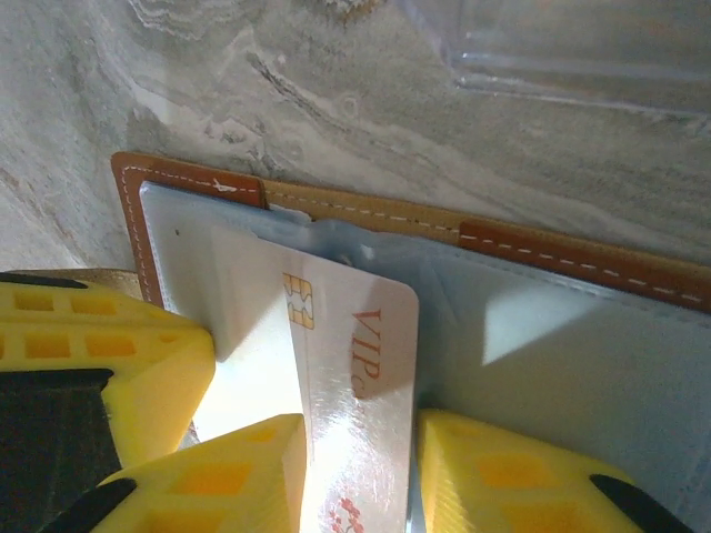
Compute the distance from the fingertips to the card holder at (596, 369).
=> about 1.9in
